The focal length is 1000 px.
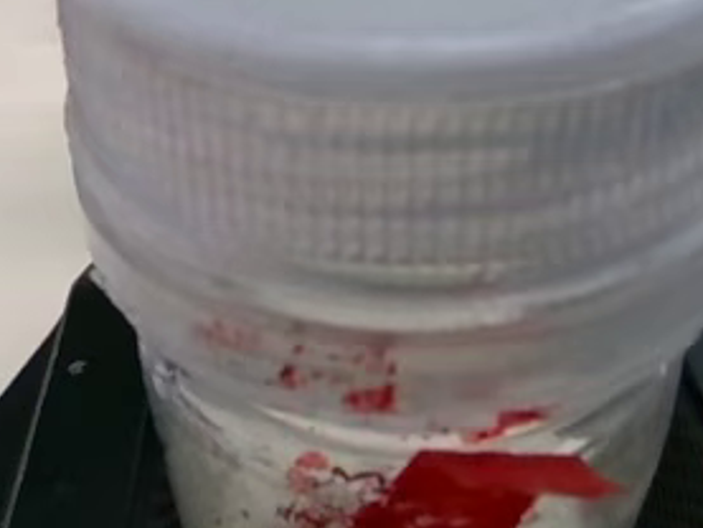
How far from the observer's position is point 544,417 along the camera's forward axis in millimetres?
59

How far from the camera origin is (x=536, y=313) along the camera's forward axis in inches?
2.13

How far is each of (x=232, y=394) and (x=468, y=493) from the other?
0.047 ft

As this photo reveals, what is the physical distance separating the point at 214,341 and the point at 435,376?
0.040 feet

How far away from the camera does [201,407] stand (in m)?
0.06

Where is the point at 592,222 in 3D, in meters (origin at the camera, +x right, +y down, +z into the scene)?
(0.012, -0.002, 0.053)

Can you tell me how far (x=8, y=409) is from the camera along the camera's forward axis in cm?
6.6

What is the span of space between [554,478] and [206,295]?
2.3cm

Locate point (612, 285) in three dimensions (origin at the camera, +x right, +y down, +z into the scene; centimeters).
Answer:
(1.4, 0.1, 5.5)

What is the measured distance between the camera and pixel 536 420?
0.06 m

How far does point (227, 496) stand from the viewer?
0.207 feet

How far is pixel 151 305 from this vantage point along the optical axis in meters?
0.06

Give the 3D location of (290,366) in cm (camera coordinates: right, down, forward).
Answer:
(-0.4, 0.5, 5.5)

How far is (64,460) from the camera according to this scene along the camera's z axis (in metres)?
0.06

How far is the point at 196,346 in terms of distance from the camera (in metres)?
0.06
